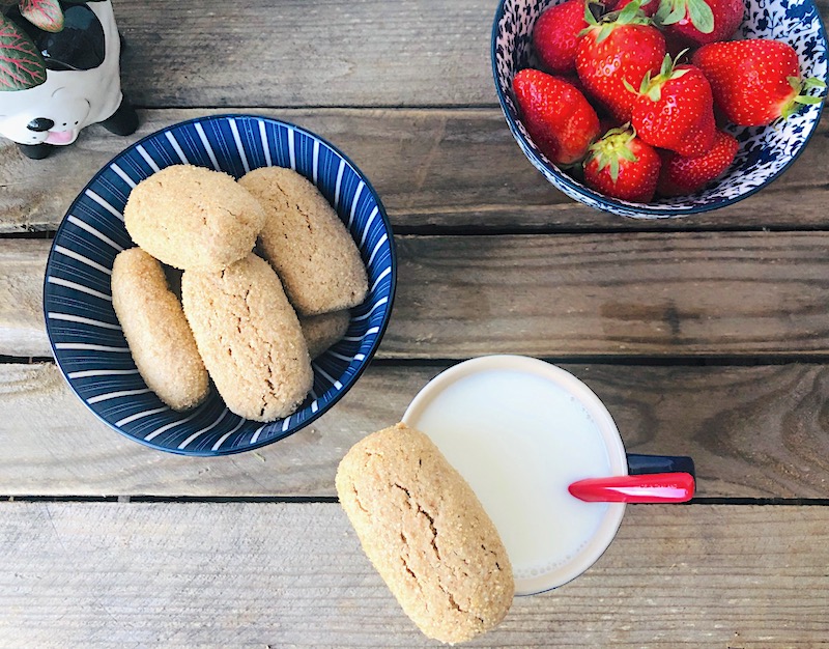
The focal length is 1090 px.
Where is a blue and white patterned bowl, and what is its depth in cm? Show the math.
Position in the image: (106, 236)
Edge pixels: (68, 383), (358, 171)
Span in the image = sqrt((358 - 68)**2 + (383 - 171)**2) = 359 px
Actual span ~ 14.1 cm
Depth = focal length * actual span / span in the image = 1090 * 14.1 / 359 = 42.8 cm
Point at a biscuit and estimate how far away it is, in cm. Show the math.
Position in the image: (425, 534)
Edge pixels: (367, 436), (485, 629)
Span in the image = sqrt((485 - 367)**2 + (629 - 436)**2) = 226 px
Actual span ~ 8.4 cm
Depth = focal length * actual span / span in the image = 1090 * 8.4 / 226 = 40.5 cm
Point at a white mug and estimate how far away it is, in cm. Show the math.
Position in the image: (532, 458)
Edge pixels: (461, 363), (600, 556)
Span in the image = sqrt((600 - 461)**2 + (556 - 363)**2) = 238 px
Actual span ~ 9.6 cm
Depth = focal length * actual span / span in the image = 1090 * 9.6 / 238 = 44.0 cm
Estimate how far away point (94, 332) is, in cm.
42.9
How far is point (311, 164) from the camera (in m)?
0.441
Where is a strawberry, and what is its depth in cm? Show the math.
Position in the image: (676, 110)
Edge pixels: (665, 55), (691, 157)
Span in the image = sqrt((691 - 665)**2 + (157 - 55)**2) = 105 px
Actual span ~ 3.9 cm
Depth = focal length * actual span / span in the image = 1090 * 3.9 / 105 = 40.5 cm
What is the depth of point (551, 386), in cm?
44.5
